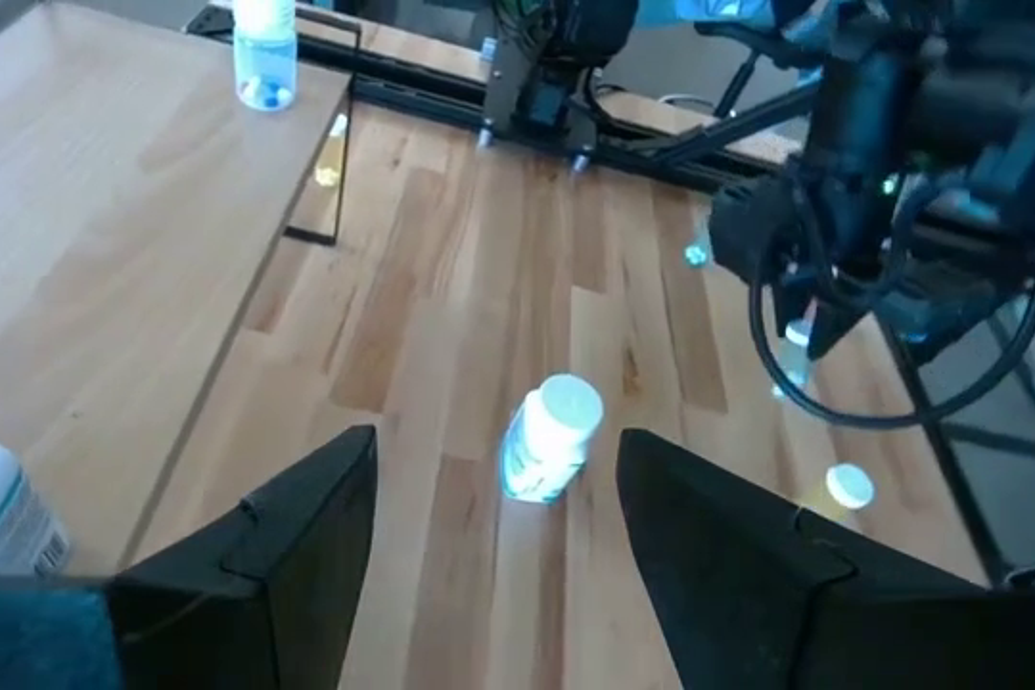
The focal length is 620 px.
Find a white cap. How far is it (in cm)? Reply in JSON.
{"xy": [851, 487], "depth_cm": 39.0}
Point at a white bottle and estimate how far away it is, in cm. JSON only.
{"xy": [267, 66], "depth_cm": 34.4}
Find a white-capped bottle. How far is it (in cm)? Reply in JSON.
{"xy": [545, 449], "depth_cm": 35.9}
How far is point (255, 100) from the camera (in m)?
0.359
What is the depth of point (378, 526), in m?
0.378
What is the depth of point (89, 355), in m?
0.241
